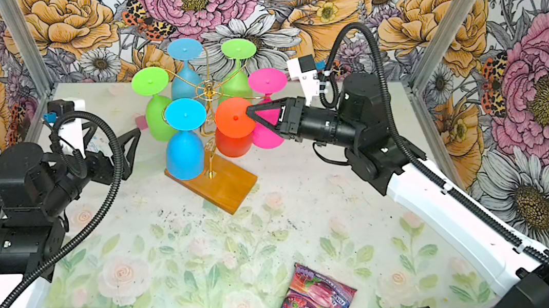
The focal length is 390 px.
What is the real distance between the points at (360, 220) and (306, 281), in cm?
22.3
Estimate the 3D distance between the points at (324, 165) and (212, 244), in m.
0.39
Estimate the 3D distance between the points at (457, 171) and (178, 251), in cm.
80.9
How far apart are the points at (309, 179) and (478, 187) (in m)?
0.43
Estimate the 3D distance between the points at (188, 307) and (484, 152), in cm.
82.0
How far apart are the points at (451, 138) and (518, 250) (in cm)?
77.2
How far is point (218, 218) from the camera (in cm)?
95.2
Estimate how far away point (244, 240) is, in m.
0.92
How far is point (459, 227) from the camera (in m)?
0.48
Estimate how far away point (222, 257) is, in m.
0.89
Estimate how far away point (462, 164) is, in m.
1.08
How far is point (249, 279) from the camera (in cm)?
85.9
